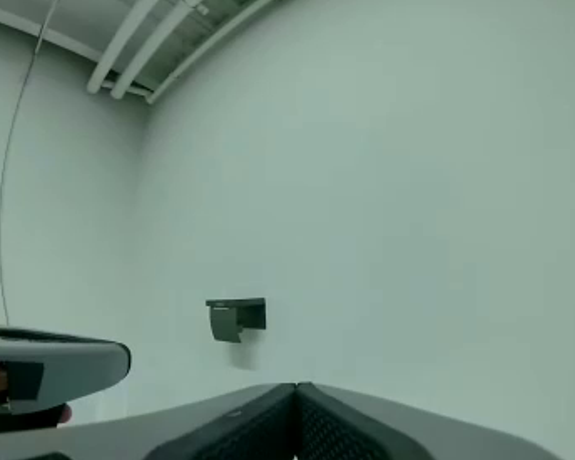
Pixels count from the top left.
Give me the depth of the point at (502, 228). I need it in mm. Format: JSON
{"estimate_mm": 438}
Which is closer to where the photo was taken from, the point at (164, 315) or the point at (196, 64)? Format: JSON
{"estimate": "point at (164, 315)"}
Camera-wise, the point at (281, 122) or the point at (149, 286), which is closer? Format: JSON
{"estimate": "point at (281, 122)"}
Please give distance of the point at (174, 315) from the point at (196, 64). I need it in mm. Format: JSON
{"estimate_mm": 1590}
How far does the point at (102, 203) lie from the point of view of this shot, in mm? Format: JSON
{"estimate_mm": 1520}
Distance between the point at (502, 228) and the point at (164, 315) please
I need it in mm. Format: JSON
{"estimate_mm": 1352}
